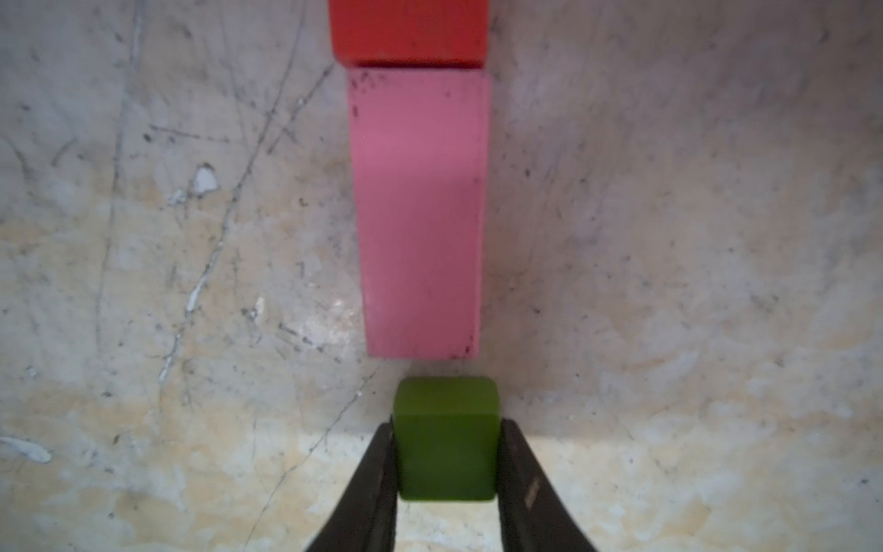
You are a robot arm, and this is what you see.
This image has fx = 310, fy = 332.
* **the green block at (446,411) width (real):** 3 cm
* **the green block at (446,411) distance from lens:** 8 cm
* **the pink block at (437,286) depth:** 7 cm
